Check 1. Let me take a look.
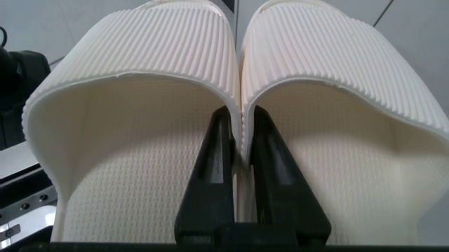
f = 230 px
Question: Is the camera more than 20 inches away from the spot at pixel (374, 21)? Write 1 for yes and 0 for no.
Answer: 0

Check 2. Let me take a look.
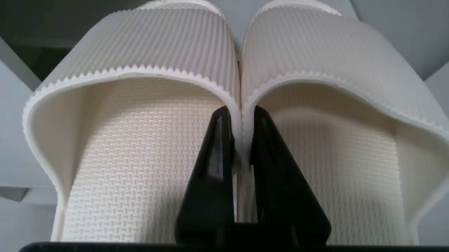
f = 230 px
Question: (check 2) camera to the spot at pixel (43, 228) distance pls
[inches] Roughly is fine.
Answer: 18

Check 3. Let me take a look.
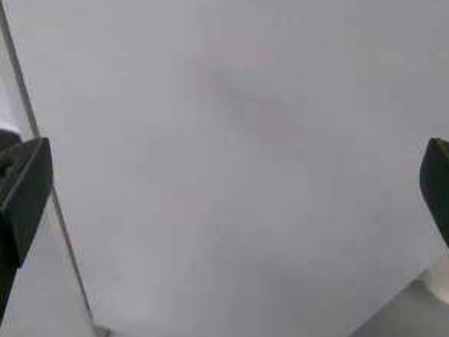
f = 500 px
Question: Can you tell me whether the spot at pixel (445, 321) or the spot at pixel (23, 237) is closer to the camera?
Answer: spot at pixel (23, 237)

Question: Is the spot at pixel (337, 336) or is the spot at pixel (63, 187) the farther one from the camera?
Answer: spot at pixel (337, 336)

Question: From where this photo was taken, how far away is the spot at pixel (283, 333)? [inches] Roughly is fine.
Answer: 20

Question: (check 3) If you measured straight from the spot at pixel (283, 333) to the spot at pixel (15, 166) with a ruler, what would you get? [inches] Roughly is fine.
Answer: 18

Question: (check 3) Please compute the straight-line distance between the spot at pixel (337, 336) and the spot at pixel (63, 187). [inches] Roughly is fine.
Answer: 12

